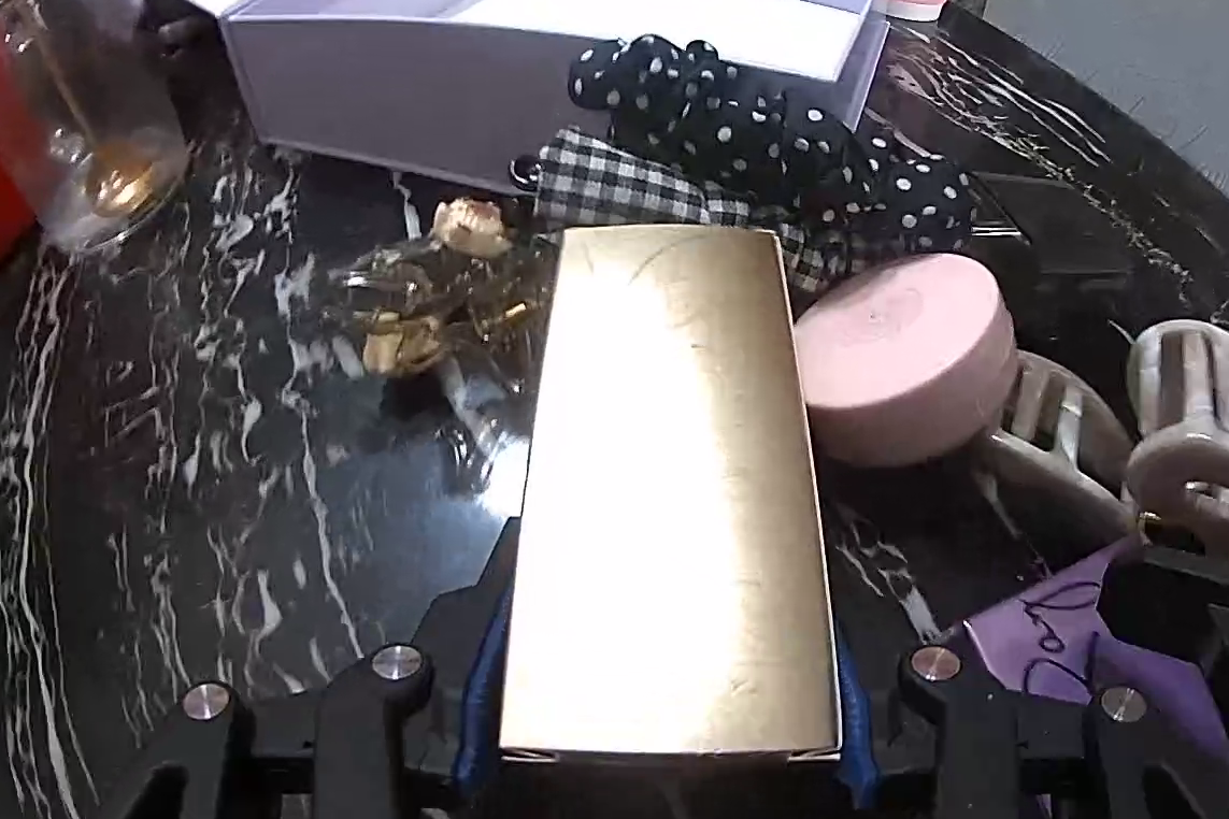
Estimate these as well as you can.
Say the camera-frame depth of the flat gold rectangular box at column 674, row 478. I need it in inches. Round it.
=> 4 in
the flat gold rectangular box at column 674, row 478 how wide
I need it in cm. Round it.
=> 4 cm
